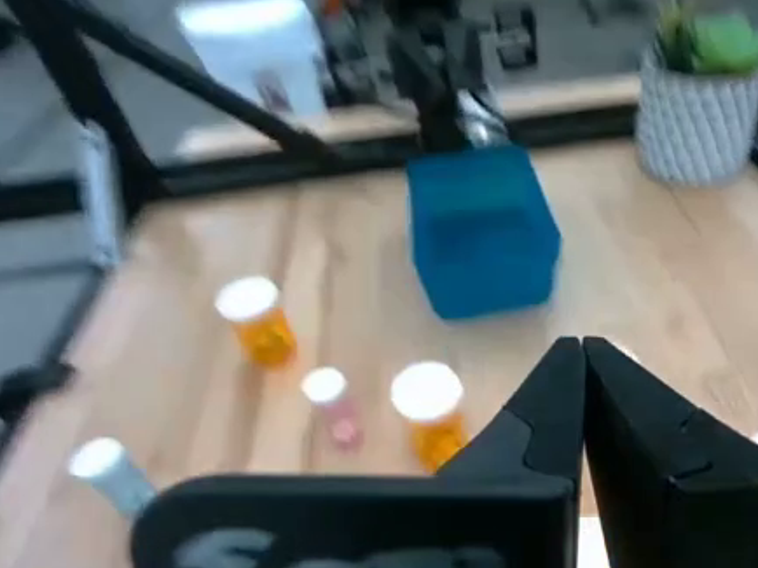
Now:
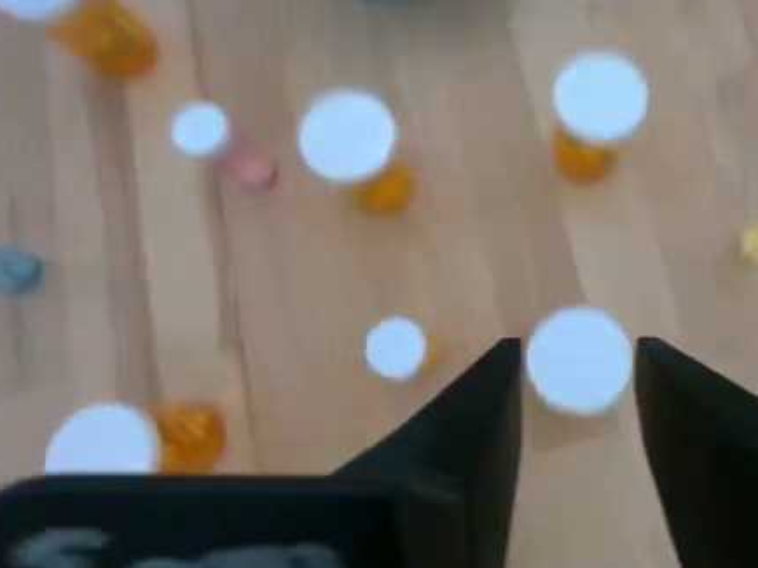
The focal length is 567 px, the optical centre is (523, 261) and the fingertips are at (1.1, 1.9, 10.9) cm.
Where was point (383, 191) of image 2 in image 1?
[441, 445]
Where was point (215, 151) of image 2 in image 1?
[331, 398]
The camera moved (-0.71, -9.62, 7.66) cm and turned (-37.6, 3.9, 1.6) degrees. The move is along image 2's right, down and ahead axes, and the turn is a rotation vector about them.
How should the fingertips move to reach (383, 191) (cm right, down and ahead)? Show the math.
In image 1: (441, 445)
Lens distortion: small
Without the rotation = (441, 445) rotated by (37.6, -3.9, -1.6) degrees = (399, 62)
Shift in y = 62 - 191 = -129 px
Pixels from centre = 62 - 261 = -199 px
Depth = (focal length * move down - pixels from centre * move ahead) / shift = (567 * (-9.62) - (-199) * 7.66) / (-129) = (-5454.54 - (-1524.34)) / (-129) = -3930.2 / (-129) = 30.5 cm
Right of the camera = (x - centre x) * depth / focal length = (383 - 523) * 30.5 / 567 = -7.5 cm
Down from the camera = (y - centre y) * depth / focal length = (191 - 261) * 30.5 / 567 = -3.8 cm
Offset = (right, down, depth) - fingertips = (-7.5, -3.8, 30.5) - (1.1, 1.9, 10.9) = (-8.6, -5.7, 19.6) cm
Is that point where the fingertips would close? no
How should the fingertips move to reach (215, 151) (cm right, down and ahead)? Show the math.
In image 1: (331, 398)
Lens distortion: small
Without the rotation = (331, 398) rotated by (37.6, -3.9, -1.6) degrees = (271, 14)
Shift in y = 14 - 151 = -137 px
Pixels from centre = 14 - 261 = -247 px
Depth = (focal length * move down - pixels from centre * move ahead) / shift = (567 * (-9.62) - (-247) * 7.66) / (-137) = (-5454.54 - (-1892.02)) / (-137) = -3562.52 / (-137) = 26.0 cm
Right of the camera ≈ -14.3 cm
Down from the camera ≈ -5.1 cm
Offset = (right, down, depth) - fingertips = (-14.3, -5.1, 26.0) - (1.1, 1.9, 10.9) = (-15.4, -7.0, 15.1) cm
Is that point where the fingertips would close? no
